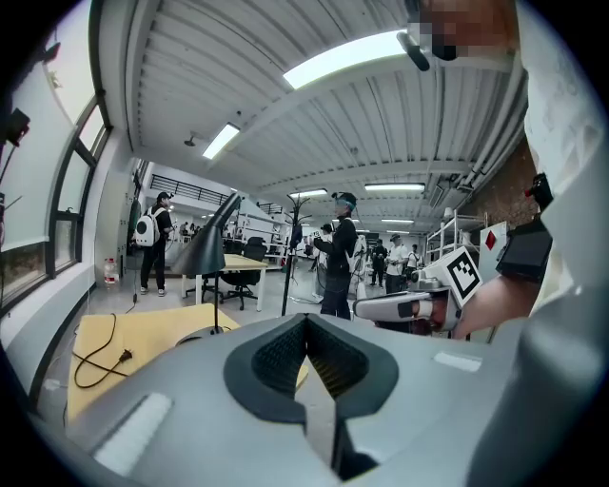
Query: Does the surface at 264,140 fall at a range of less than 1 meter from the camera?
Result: No
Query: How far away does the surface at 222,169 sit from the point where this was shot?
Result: 3.47 meters
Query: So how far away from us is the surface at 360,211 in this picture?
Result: 5.22 meters
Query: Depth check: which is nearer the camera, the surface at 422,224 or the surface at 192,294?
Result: The surface at 192,294
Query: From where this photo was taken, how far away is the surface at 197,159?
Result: 2.83 meters
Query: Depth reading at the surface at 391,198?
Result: 3.92 meters
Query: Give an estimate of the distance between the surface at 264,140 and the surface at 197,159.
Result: 2.06 meters
